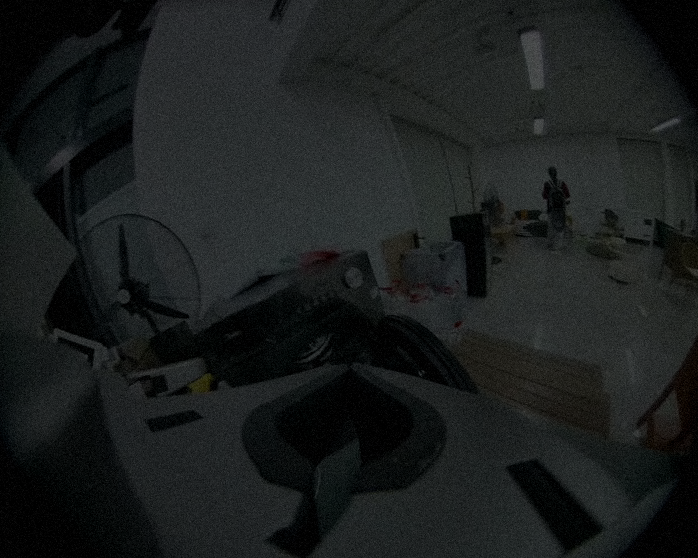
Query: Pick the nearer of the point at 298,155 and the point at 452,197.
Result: the point at 298,155
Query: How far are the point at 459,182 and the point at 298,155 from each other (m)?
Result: 3.13 meters
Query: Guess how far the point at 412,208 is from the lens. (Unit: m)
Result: 1.72 meters
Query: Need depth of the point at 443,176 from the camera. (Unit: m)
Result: 2.33 meters
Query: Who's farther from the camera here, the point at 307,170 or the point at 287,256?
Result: the point at 307,170
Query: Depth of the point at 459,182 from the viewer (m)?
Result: 2.65 meters
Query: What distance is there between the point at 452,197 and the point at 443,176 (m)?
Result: 0.41 meters
